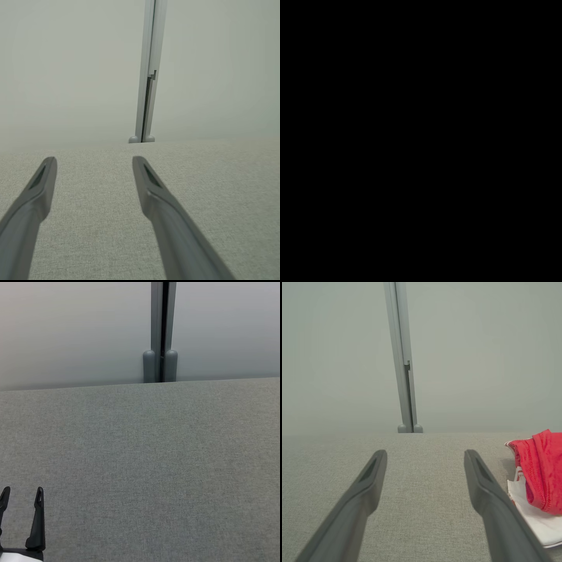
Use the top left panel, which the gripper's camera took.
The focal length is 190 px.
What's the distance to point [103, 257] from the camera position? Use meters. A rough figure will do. 0.20 m.
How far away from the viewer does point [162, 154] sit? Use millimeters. 443 mm.
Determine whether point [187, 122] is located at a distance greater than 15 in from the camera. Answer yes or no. Yes.
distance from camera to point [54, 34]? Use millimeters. 601 mm.
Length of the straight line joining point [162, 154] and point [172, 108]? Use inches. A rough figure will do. 17 in.
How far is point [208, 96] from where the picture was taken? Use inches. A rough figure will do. 33 in.
